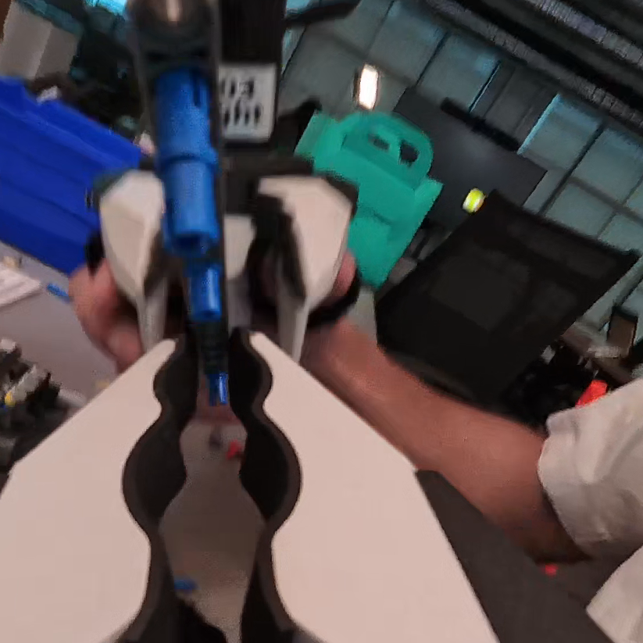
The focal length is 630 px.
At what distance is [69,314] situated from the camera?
46.5 centimetres

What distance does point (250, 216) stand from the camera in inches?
10.20

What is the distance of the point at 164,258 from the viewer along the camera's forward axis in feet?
0.537

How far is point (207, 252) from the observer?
0.335 feet

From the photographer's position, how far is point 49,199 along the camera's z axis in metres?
0.509

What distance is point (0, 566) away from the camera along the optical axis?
0.070m

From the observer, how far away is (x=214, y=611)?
264 millimetres

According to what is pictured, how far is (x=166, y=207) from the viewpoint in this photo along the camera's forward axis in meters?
0.096

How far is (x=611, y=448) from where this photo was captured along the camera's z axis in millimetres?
441
